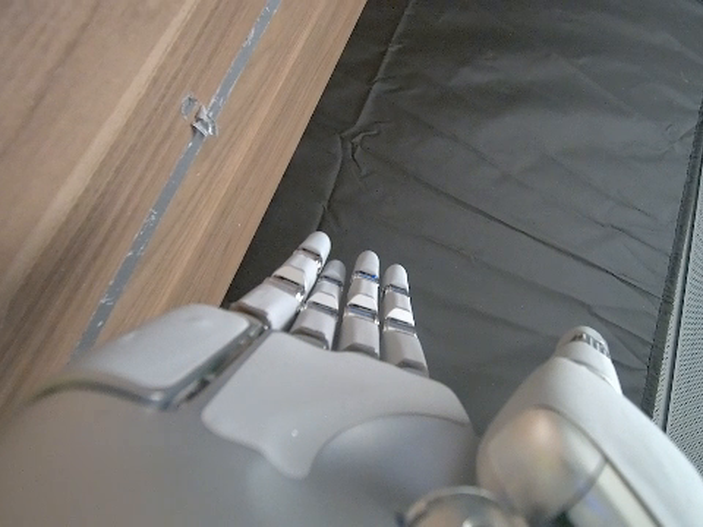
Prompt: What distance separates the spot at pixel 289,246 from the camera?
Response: The camera is 55.9 centimeters from the spot at pixel 289,246.

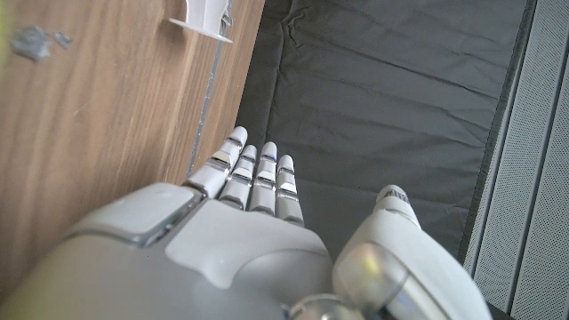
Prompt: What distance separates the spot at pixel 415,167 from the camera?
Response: The camera is 64.8 centimeters from the spot at pixel 415,167.

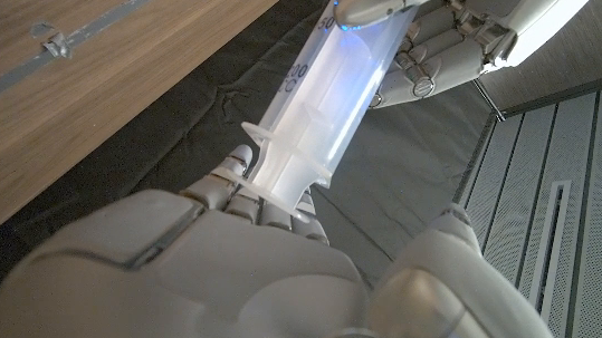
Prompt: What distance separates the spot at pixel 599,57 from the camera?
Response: The camera is 145.1 centimeters from the spot at pixel 599,57.

